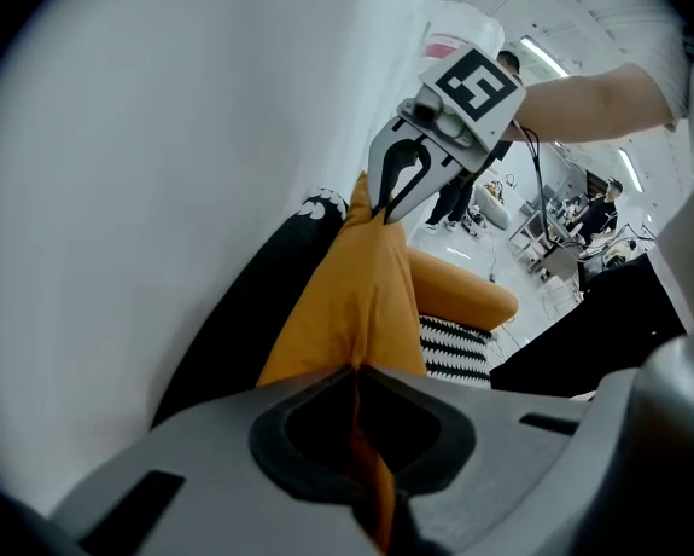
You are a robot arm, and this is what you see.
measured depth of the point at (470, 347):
45.7cm
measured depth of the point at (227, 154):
12.2cm
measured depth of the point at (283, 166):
21.3cm
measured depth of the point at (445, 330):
46.9cm
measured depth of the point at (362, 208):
19.6cm
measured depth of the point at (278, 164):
20.2cm
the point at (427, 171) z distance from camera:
15.8cm
